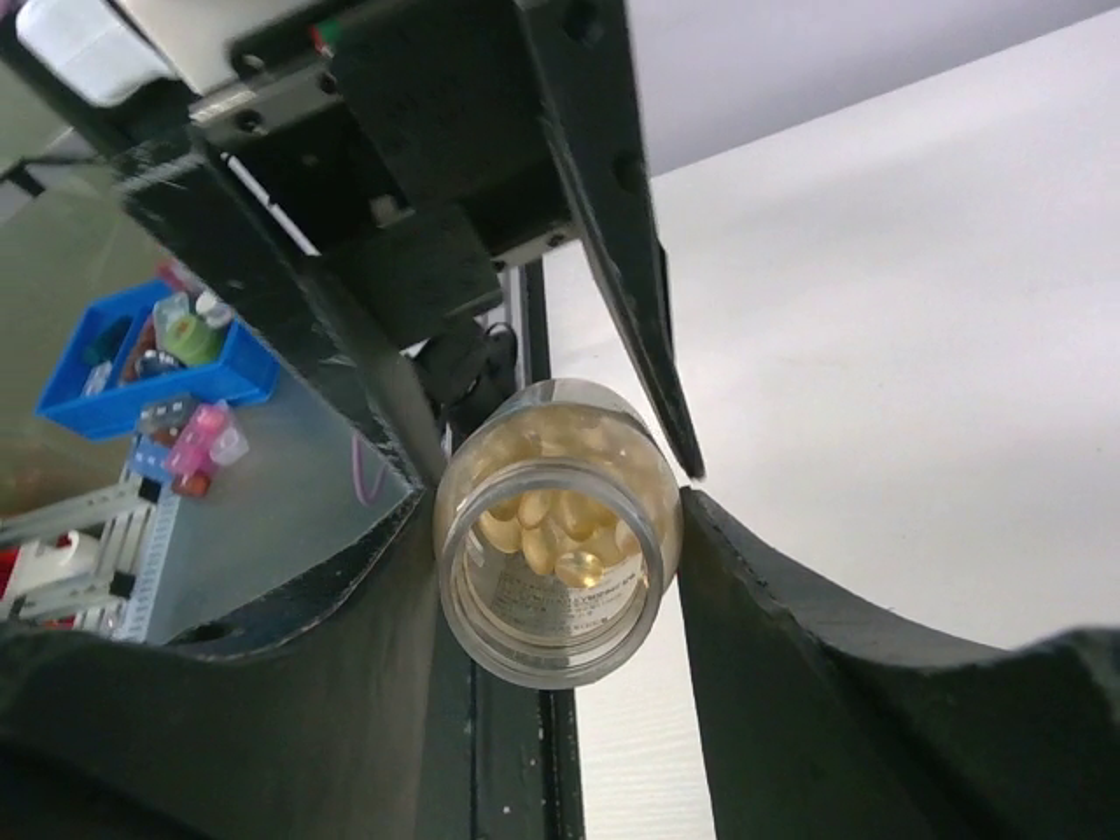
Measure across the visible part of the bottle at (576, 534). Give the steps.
Physical size ≈ 4.7 cm
Edge pixels: (434, 534), (681, 534)
Size in the image = 681 − 434 = 247 px
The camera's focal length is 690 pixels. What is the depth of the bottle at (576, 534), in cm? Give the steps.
Distance = focal length × physical size ÷ size in the image = 690 × 4.7 ÷ 247 = 13.1 cm
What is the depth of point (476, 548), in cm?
13.8
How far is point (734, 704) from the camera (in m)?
0.095
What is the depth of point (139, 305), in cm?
98.3
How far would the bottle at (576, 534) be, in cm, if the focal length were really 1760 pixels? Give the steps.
Distance = focal length × physical size ÷ size in the image = 1760 × 4.7 ÷ 247 = 33.5 cm
